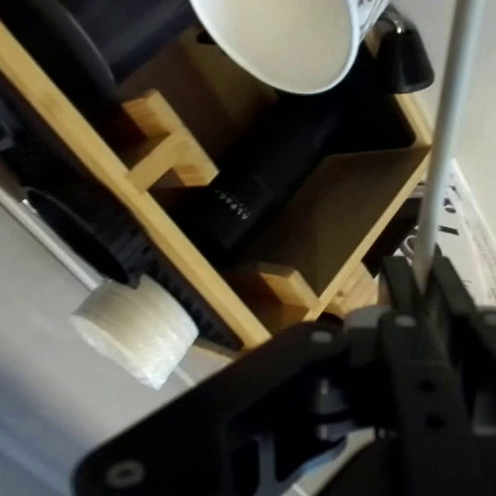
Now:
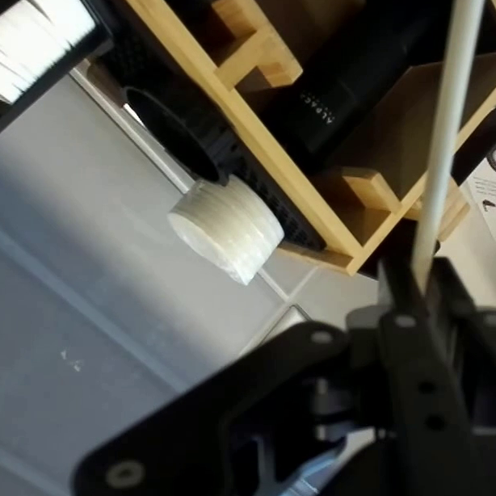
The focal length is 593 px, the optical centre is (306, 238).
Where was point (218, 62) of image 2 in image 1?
[129, 165]
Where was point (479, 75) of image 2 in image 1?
[391, 167]
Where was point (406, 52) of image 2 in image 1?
[319, 147]
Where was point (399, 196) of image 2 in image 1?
[317, 293]
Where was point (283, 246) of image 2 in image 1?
[196, 344]
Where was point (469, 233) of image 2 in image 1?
hidden
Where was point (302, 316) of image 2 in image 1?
hidden
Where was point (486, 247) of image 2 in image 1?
hidden
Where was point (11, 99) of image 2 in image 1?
out of view
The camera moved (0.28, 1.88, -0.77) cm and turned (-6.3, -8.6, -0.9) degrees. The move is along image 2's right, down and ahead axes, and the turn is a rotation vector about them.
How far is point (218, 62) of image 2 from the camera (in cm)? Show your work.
Same point in image 1: (129, 165)
Lens distortion: small
Without the rotation = (129, 165) rotated by (6.3, 8.6, 0.9) degrees = (222, 99)
Disparity in y = 99 − 62 = 37 px
Pixels from centre = 99 − 238 = -139 px
Depth = (focal length × move down − pixels from centre × move ahead) ÷ disparity = (593 × 1.88 − (-139) × (-0.77)) ÷ 37 = (1114.84 − 107.03) ÷ 37 = 1007.81 ÷ 37 = 27.2 cm
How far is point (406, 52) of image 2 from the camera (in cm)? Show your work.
Same point in image 1: (319, 147)
Lens distortion: small
Without the rotation = (319, 147) rotated by (6.3, 8.6, 0.9) degrees = (413, 78)
Disparity in y = 78 − 52 = 26 px
Pixels from centre = 78 − 238 = -160 px
Depth = (focal length × move down − pixels from centre × move ahead) ÷ disparity = (593 × 1.88 − (-160) × (-0.77)) ÷ 26 = (1114.84 − 123.2) ÷ 26 = 991.64 ÷ 26 = 38.1 cm
